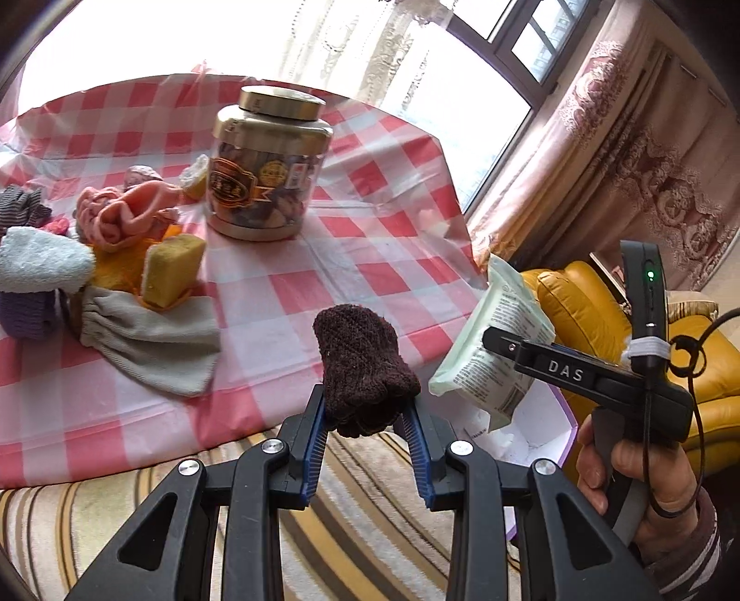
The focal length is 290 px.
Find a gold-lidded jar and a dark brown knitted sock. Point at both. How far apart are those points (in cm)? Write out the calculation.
Gold-lidded jar: pixel (273, 140), depth ≈ 22.3 cm
Dark brown knitted sock: pixel (368, 383), depth ≈ 9.8 cm
Difference in the image plane ≈ 21.1 cm
Depth difference = 22.3 - 9.8 = 12.5 cm
Total distance = √(difference in the image plane² + depth difference²) = √(21.1² + 12.5²) = 24.5 cm
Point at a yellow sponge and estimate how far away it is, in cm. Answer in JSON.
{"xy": [173, 261], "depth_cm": 17.7}
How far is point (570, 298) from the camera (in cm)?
56.9
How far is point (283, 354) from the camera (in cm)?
23.1
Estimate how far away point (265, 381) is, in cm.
20.9
